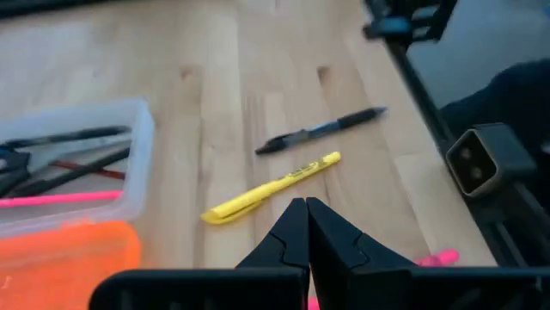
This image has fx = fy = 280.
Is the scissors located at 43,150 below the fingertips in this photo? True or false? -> False.
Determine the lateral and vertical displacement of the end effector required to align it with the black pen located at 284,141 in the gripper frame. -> 0.4 cm to the left; 2.6 cm down.
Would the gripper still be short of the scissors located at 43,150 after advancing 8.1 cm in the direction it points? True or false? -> True.
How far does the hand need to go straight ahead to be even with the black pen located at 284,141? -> 17.6 cm.
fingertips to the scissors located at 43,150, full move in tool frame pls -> 26.0 cm to the left; 3.7 cm down; 18.2 cm forward.
